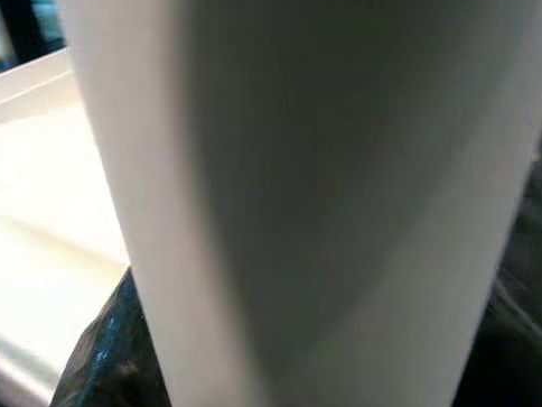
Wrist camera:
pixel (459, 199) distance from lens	6.2 cm
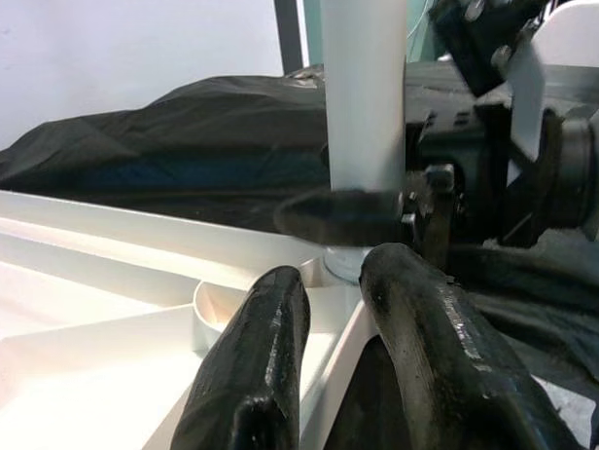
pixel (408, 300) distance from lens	7.3 cm
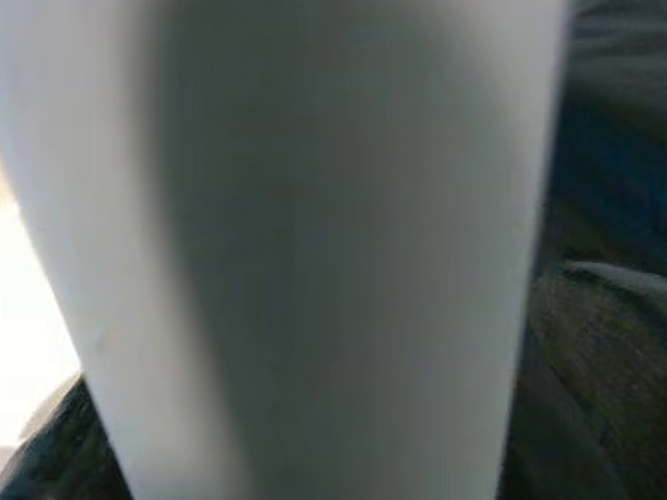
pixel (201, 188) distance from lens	5.6 cm
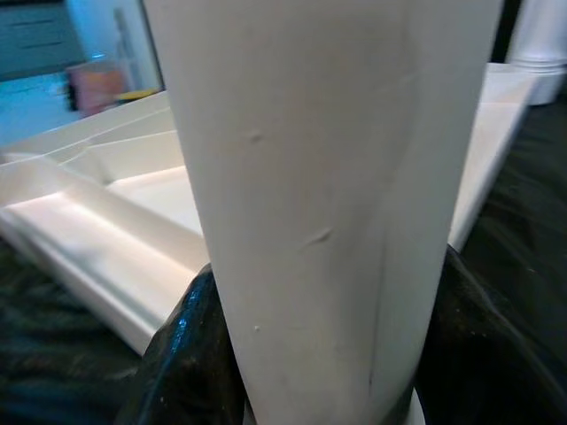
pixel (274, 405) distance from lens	6.2 cm
